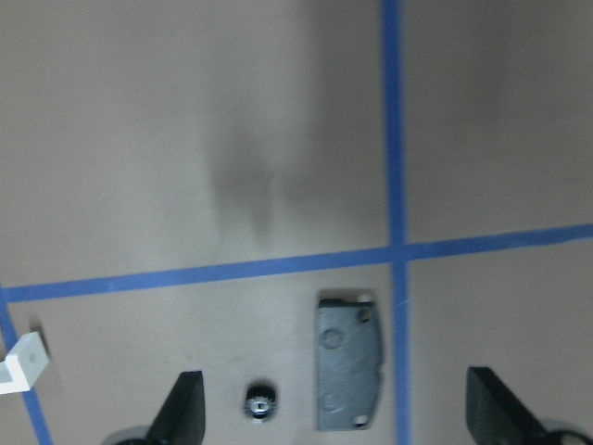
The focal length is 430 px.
[request] In this picture, how far from the camera is the spot at pixel (x=278, y=162)? Say it as you would aloud.
[reply] Twenty-three centimetres
[request] Please report the distance between the lens and the spot at pixel (x=13, y=182). Say it as you would aloud.
[reply] Twenty-four centimetres
[request] how far the spot at pixel (x=397, y=360) from the spot at pixel (x=346, y=146)
Say it as you would aloud.
[reply] Fourteen centimetres
[request] Work out how far the spot at pixel (x=69, y=355) is from the camera's viewpoint. Say it as you would aloud.
[reply] Twenty-seven centimetres
[request] Depth-wise, the spot at pixel (x=397, y=360) or the spot at pixel (x=61, y=25): which comes first?
[reply] The spot at pixel (x=61, y=25)
[request] What's the distance to the spot at pixel (x=346, y=146) from the camera position? Say it as you would aloud.
[reply] Twenty-three centimetres
[request] If I drew a straight line from the spot at pixel (x=69, y=355) to the spot at pixel (x=13, y=182), how long would it be? Say it as you would aloud.
[reply] Eleven centimetres
